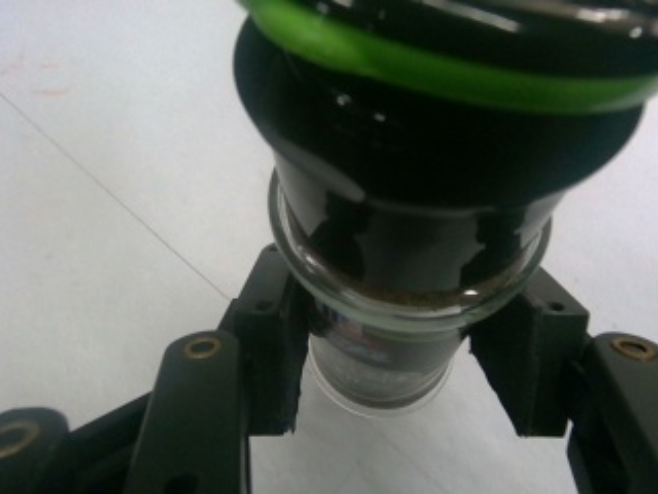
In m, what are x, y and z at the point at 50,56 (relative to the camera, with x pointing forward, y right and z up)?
(0.266, -0.162, 0.111)

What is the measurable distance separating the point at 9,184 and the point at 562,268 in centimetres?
25.2

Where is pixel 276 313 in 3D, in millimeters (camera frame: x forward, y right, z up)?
(71, -8, -11)

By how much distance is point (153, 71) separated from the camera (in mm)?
255

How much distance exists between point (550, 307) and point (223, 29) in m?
0.266

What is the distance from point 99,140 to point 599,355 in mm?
236

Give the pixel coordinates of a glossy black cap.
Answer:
(439,155)

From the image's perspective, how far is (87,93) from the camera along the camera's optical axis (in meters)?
0.248

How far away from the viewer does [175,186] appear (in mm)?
211

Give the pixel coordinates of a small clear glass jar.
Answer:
(397, 340)

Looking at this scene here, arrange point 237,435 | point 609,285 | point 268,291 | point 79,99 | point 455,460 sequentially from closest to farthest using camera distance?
point 237,435 < point 268,291 < point 455,460 < point 609,285 < point 79,99

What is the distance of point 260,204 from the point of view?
20.2 cm

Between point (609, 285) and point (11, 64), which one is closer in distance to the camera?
point (609, 285)

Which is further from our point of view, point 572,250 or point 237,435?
point 572,250

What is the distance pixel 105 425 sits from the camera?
0.063m

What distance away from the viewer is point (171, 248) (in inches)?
7.61

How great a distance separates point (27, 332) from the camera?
177mm

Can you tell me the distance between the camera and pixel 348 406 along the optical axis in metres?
0.150
